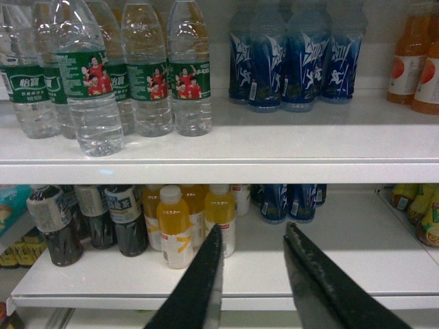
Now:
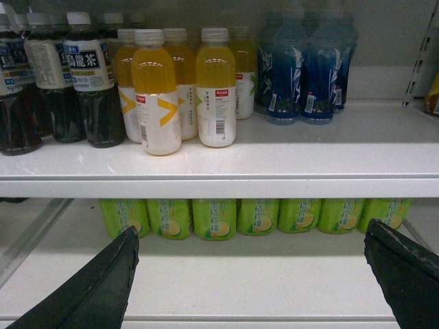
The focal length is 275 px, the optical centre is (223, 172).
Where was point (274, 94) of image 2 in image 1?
[266, 201]
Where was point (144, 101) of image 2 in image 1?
[166, 238]
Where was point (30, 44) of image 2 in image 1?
[79, 190]
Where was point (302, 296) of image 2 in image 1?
out of view
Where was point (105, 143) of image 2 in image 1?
[132, 254]
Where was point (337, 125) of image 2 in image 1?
[317, 222]
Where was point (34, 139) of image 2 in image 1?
[78, 249]
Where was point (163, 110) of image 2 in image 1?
[180, 243]
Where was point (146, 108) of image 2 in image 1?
[168, 242]
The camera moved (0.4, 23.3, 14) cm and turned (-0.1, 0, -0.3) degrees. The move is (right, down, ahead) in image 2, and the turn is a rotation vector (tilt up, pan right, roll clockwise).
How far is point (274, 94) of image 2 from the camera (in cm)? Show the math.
Match in image 1: (266, 201)
Lens distortion: small
Corrected for the turn = (266, 201) rotated by (0.1, 0, 0.3) degrees = (266, 201)
Parallax in y = 201 - 94 = 107 px
Pixels from centre = 201 - 172 = 29 px
Depth = (focal length · move down - pixels from centre · move ahead) / parallax = (275 · 23.3 - 29 · 14) / 107 = (6407.5 - 406) / 107 = 6001.5 / 107 = 56.1 cm
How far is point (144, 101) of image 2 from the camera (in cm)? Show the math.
Match in image 1: (166, 238)
Lens distortion: small
Corrected for the turn = (166, 238) rotated by (0.1, 0, 0.3) degrees = (166, 237)
Parallax in y = 237 - 101 = 136 px
Pixels from centre = 237 - 172 = 65 px
Depth = (focal length · move down - pixels from centre · move ahead) / parallax = (275 · 23.3 - 65 · 14) / 136 = (6407.5 - 910) / 136 = 5497.5 / 136 = 40.4 cm
